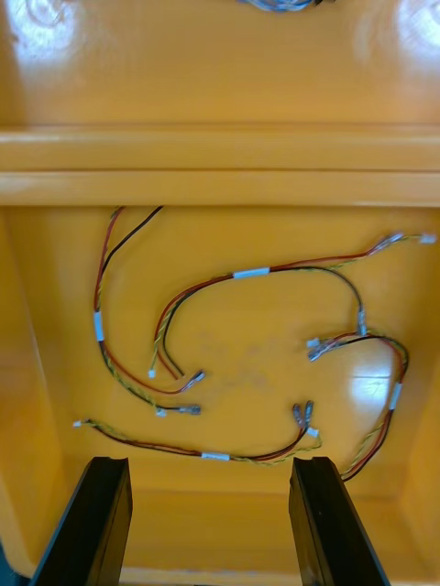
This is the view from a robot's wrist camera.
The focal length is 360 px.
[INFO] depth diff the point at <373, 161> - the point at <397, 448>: -14.8 centimetres
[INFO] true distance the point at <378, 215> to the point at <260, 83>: 10.5 centimetres
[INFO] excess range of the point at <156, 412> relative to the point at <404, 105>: 9.2 centimetres
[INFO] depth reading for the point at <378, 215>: 22.4 centimetres
